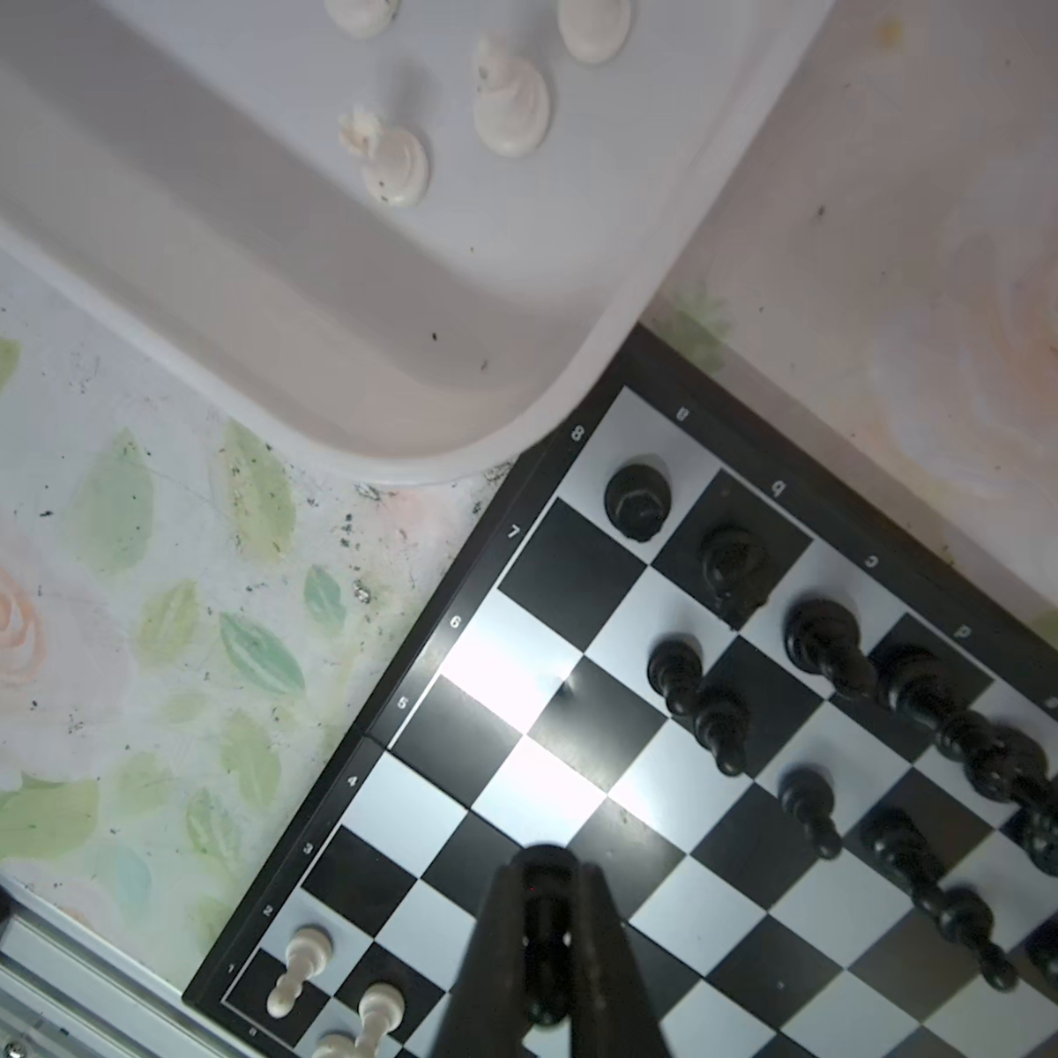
need width of the white chessmen near (513, 97)
(in mm) Roughly is fine.
About 19 millimeters
The white tray near (125, 134) and the black pawn near (807, 795): distance, in mm? Roughly is fine.
About 264 millimeters
